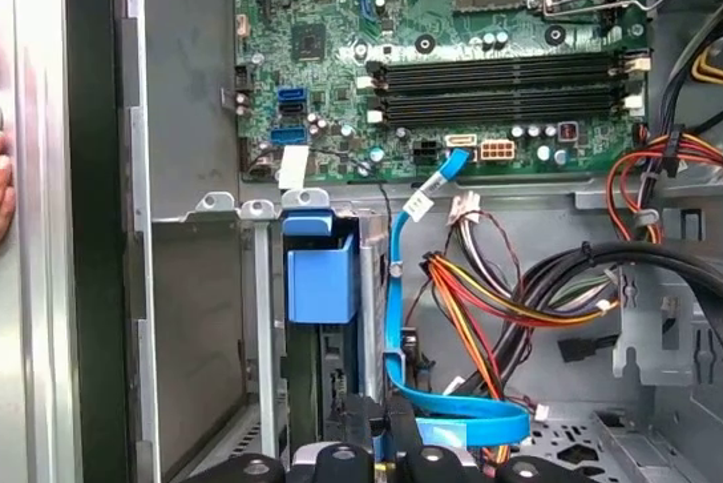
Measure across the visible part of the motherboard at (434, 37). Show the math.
True size ≈ 24.6 cm
Endpoints: (237, 37), (647, 37)
Size in the image = 647 − 237 = 410 px
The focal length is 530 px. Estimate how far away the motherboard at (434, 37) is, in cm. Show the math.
Distance from the camera = focal length × true size / size in the image = 530 × 24.6 / 410 = 31.8 cm
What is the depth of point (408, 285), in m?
0.33
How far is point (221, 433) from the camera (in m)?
0.29
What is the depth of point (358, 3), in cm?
32.8
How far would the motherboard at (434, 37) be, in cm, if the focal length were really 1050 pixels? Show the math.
Distance from the camera = focal length × true size / size in the image = 1050 × 24.6 / 410 = 63.0 cm
